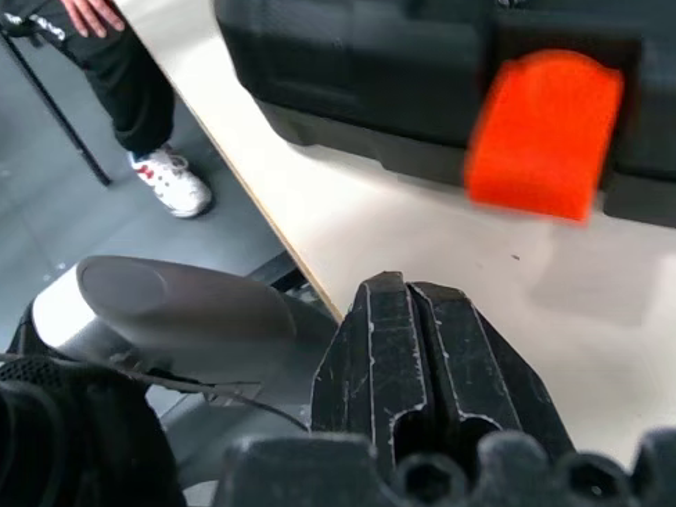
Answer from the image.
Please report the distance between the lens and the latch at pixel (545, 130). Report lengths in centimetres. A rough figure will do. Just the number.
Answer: 12
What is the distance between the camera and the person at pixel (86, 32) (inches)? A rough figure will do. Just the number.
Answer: 38
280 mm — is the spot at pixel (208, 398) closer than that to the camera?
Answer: No.
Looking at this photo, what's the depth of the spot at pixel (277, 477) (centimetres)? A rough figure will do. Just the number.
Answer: 6
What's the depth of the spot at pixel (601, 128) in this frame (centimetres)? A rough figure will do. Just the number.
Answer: 12
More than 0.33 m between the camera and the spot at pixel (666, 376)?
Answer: No.
